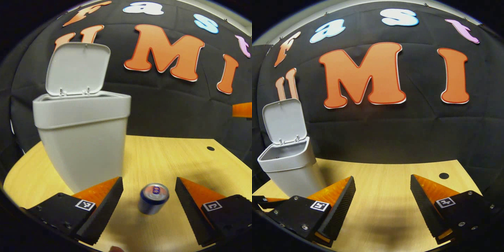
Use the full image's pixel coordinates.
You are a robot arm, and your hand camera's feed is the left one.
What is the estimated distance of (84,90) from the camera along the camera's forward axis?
0.359 metres

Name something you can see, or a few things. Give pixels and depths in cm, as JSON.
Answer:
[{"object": "blue pop can", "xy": [153, 198], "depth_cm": 16.5}, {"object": "grey desktop bin", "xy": [82, 137], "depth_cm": 20.3}, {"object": "wooden table", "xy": [170, 157], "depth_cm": 47.3}]

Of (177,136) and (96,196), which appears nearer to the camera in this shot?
(96,196)

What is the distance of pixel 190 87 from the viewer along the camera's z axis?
1.523 feet

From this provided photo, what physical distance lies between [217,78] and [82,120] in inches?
26.71

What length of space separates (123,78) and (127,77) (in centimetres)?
2.0

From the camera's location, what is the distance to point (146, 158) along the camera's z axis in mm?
469

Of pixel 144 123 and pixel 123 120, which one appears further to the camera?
pixel 144 123

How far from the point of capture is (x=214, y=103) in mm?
490

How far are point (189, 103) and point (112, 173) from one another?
519 mm

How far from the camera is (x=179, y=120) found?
57.1 cm

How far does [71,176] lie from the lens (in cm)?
21.7

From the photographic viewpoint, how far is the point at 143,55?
1.322 feet

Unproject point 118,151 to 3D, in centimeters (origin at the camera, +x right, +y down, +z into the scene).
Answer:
(-2.1, 7.3, 28.1)

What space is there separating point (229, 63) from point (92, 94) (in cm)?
78.2

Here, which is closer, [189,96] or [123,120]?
[123,120]

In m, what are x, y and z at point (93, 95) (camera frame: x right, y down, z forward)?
(-0.119, -0.118, 0.368)

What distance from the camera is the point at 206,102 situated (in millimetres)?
495
